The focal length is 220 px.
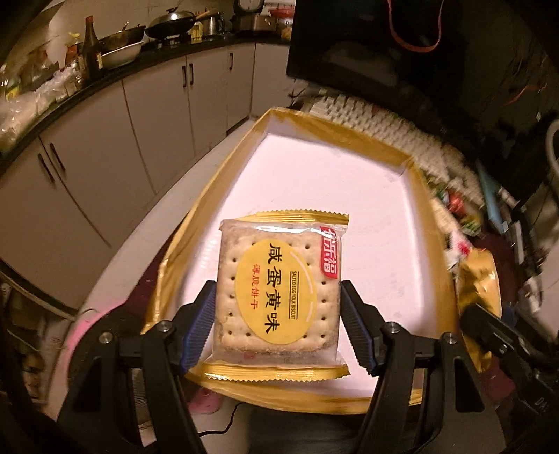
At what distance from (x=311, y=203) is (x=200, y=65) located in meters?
1.09

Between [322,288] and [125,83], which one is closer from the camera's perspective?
[322,288]

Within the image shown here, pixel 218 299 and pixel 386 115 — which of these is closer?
pixel 218 299

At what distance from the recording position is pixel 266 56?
3.780 ft

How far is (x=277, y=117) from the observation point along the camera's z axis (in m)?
0.27

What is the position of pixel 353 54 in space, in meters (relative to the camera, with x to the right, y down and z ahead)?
(0.139, -0.324, 0.277)

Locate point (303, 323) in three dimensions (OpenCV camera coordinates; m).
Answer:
(0.013, 0.046, 0.100)

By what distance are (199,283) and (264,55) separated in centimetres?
162.6

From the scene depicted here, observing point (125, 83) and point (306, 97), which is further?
point (125, 83)

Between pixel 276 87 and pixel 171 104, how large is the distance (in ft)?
2.88

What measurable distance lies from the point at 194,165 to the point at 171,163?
0.23 m

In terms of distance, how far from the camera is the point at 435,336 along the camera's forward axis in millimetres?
135

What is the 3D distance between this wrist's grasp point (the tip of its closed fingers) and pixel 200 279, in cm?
6.6

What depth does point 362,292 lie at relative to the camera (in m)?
0.17

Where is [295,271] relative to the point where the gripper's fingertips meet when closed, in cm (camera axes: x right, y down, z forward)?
(1.0, -1.4, -2.2)

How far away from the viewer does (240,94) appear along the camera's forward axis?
1.30m

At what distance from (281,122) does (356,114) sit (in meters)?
0.15

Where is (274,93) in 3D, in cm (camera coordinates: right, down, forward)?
(-2.5, -104.6, 139.6)

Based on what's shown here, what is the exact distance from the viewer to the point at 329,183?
9.69 inches

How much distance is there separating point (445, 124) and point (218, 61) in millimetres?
1174

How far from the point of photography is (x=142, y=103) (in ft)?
2.09

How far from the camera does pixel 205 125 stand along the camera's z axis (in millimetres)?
1138

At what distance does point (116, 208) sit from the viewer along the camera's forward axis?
75.9 centimetres

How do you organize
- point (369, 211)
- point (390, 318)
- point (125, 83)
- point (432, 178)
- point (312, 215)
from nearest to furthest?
point (312, 215), point (390, 318), point (369, 211), point (432, 178), point (125, 83)

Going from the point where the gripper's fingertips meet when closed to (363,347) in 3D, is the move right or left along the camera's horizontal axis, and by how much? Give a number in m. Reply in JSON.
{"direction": "right", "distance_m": 0.035}

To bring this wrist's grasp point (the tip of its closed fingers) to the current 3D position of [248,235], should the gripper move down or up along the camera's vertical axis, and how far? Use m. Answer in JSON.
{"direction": "up", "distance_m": 0.032}

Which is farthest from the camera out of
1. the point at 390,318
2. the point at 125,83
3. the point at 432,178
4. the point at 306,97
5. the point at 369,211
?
the point at 125,83
